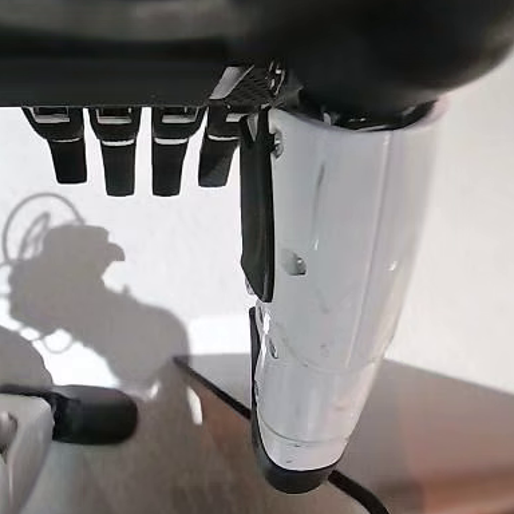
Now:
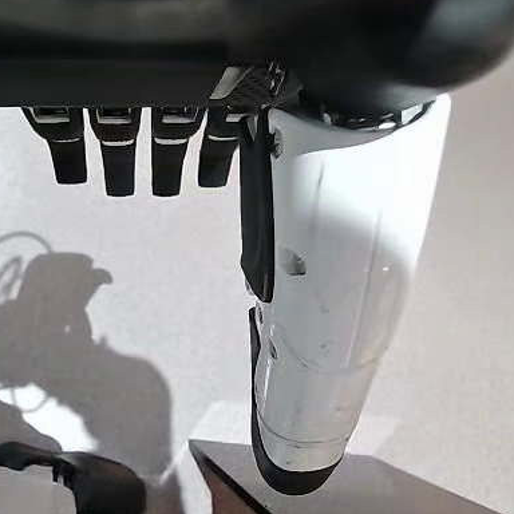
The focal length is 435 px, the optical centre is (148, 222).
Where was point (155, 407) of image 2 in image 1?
[138, 331]
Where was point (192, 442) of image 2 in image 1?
[178, 358]
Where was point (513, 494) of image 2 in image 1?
[486, 366]
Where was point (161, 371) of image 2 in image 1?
[139, 298]
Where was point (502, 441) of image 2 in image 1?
[474, 320]
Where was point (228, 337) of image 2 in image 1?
[201, 259]
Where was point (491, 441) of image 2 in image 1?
[463, 321]
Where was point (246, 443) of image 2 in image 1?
[228, 352]
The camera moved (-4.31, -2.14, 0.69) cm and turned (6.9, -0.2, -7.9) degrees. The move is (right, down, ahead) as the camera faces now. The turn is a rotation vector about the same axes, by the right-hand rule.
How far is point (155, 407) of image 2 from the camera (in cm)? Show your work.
Match in image 1: (138, 331)
Lens distortion: small
Corrected for the turn = (138, 331) rotated by (-6.9, 0.2, 7.9) degrees = (120, 386)
Disparity in x = 120 − 155 = -35 px
Pixels from centre = 120 − 148 = -28 px
Depth = (focal length × move right − pixels from centre × move ahead) / disparity = (435 × (-4.31) − (-28) × 0.69) / (-35) = (-1874.85 − (-19.32)) / (-35) = -1855.53 / (-35) = 53.0 cm
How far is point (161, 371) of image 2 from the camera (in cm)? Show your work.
Match in image 1: (139, 298)
Lens distortion: small
Corrected for the turn = (139, 298) rotated by (-6.9, 0.2, 7.9) degrees = (126, 351)
Disparity in x = 126 − 161 = -35 px
Pixels from centre = 126 − 148 = -22 px
Depth = (focal length × move right − pixels from centre × move ahead) / disparity = (435 × (-4.31) − (-22) × 0.69) / (-35) = (-1874.85 − (-15.18)) / (-35) = -1859.67 / (-35) = 53.1 cm
